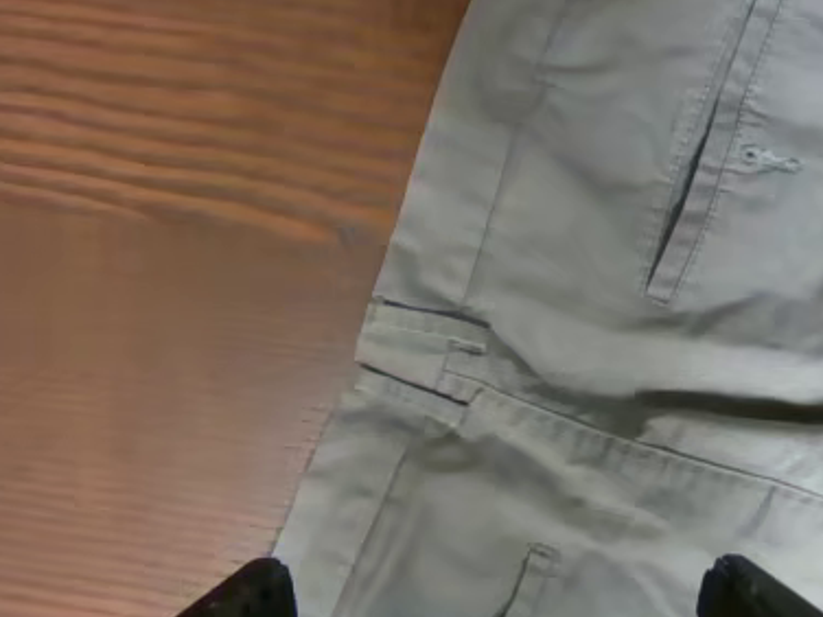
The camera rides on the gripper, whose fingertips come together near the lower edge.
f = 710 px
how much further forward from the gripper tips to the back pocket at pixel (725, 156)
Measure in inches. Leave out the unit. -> 8.9
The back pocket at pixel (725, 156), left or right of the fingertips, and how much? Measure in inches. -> 3.7 to the right
